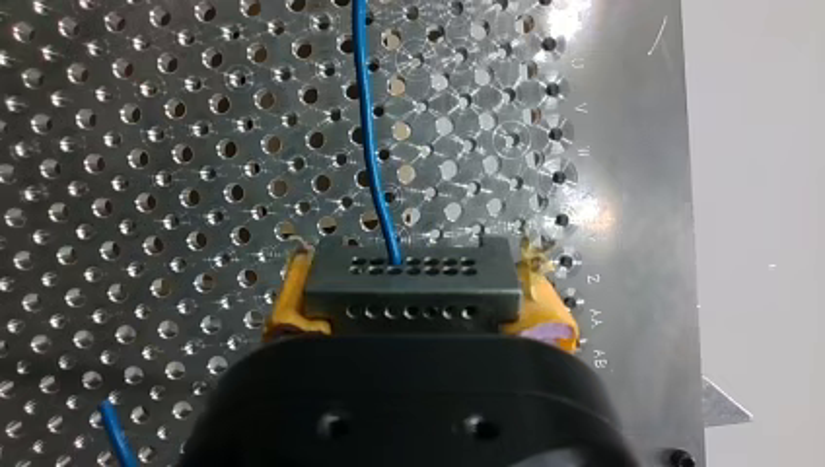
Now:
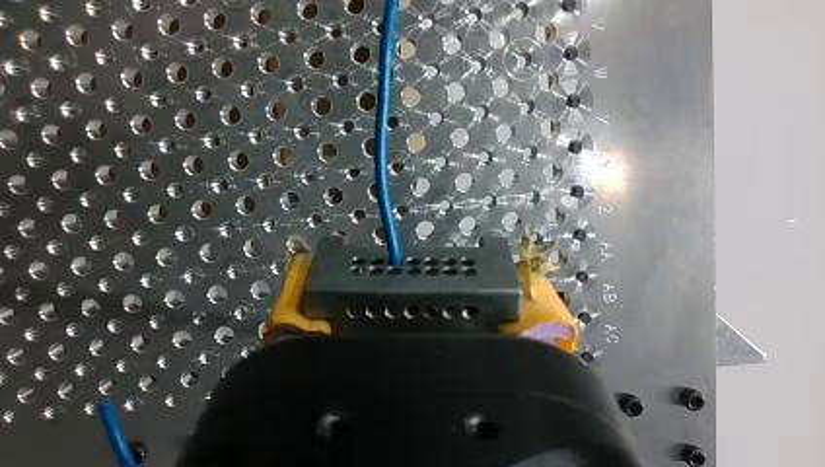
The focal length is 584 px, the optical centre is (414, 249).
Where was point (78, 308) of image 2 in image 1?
[80, 380]
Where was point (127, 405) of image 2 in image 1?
out of view
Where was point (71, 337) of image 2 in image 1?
[71, 409]
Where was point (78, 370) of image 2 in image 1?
[78, 442]
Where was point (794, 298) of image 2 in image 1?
[776, 360]
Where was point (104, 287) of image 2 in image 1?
[104, 358]
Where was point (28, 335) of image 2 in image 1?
[28, 408]
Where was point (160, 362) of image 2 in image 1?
[158, 433]
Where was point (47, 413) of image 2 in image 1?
out of view
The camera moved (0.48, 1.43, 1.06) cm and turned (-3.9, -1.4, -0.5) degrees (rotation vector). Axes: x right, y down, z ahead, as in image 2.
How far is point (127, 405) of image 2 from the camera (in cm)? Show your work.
Match in image 1: out of view, so can't triangulate
Depth ~ 30.2 cm
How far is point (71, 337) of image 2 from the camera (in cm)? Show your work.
Match in image 1: (71, 409)
Lens distortion: small
Without the rotation = (71, 409) rotated by (3.9, 1.4, 0.5) degrees = (94, 362)
Disparity in y = 362 - 337 = 25 px
Pixels from centre = 362 - 249 = 113 px
Depth = (focal length * move down - pixels from centre * move ahead) / disparity = (584 * 1.43 - 113 * 1.06) / 25 = (835.12 - 119.78) / 25 = 715.34 / 25 = 28.6 cm
